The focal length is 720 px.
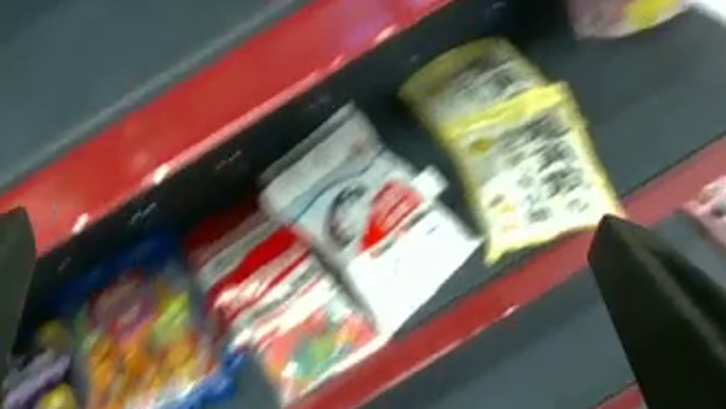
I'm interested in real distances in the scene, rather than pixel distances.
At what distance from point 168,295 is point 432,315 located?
0.296 meters

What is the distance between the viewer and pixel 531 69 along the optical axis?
2.976ft

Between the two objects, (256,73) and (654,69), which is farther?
(654,69)

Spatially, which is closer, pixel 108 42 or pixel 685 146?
pixel 108 42

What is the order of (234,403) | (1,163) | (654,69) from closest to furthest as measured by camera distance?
1. (1,163)
2. (234,403)
3. (654,69)

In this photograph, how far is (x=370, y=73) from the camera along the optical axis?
902 mm

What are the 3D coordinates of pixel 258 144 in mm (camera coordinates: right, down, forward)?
(-129, -71, 879)

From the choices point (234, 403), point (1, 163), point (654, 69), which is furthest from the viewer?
point (654, 69)

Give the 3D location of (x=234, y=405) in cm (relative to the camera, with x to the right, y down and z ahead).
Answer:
(-13.5, 21.1, 73.6)

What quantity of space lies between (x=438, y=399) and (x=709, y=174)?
0.496 m

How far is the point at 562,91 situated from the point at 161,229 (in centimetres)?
48.7

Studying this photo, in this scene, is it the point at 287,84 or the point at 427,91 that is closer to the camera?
the point at 287,84

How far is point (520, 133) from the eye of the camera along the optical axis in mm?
832

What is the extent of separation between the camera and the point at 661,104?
2.775 ft

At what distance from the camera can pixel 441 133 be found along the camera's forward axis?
0.871 m

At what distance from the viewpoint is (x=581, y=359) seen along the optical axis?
3.597 ft

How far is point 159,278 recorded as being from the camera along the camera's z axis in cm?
82.0

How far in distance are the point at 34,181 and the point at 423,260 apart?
0.452 metres

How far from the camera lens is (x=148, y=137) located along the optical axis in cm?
41.5

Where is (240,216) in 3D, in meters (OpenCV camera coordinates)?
(-0.149, 0.016, 0.868)

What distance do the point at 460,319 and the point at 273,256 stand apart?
207mm

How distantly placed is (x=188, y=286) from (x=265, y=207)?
0.126m

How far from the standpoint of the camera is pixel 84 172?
408 mm
